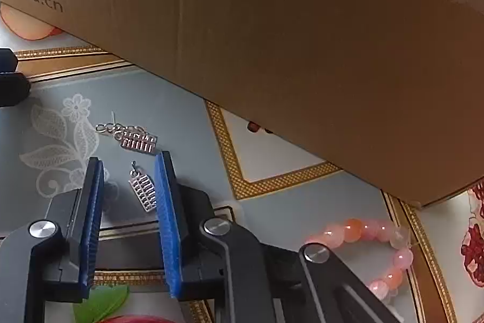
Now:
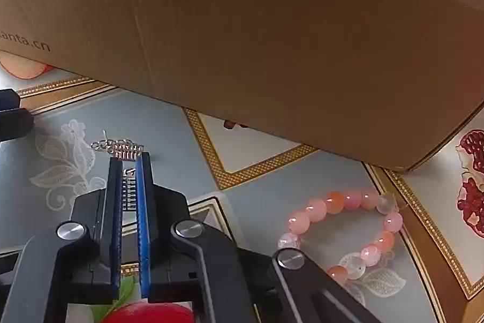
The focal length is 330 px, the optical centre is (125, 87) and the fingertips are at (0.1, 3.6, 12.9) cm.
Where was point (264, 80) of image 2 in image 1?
[309, 89]
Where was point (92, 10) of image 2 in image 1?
out of view
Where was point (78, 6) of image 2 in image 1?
out of view
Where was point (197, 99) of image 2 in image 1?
[224, 93]
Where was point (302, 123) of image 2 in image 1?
[334, 139]
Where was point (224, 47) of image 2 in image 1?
[275, 46]
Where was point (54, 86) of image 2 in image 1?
[60, 52]
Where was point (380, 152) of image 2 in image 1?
[404, 185]
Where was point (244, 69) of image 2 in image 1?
[290, 74]
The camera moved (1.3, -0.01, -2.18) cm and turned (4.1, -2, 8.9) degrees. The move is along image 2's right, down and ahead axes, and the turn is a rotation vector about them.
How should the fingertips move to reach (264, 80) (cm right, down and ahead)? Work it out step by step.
Same point in image 1: (309, 89)
Lens distortion: too large to triangulate
Depth by eye ~ 11.6 cm
Right of the camera ~ 5.2 cm
Down from the camera ~ -0.3 cm
From the fingertips = (right, down, depth) - fingertips = (5.2, -0.3, 11.6) - (0.1, 3.6, 12.9) = (5.1, -3.9, -1.3) cm
Would the fingertips close on that exact spot? no
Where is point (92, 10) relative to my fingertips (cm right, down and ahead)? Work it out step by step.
Same point in image 1: out of view, so can't triangulate
Depth by eye ~ 13.2 cm
Right of the camera = (x - centre x) * depth / focal length = (92 - 125) * 13.2 / 330 = -1.3 cm
Down from the camera = (y - centre y) * depth / focal length = (10 - 87) * 13.2 / 330 = -3.1 cm
From the fingertips = (right, down, depth) - fingertips = (-1.3, -3.1, 13.2) - (0.1, 3.6, 12.9) = (-1.4, -6.7, 0.3) cm
Would the fingertips close on that exact spot? no
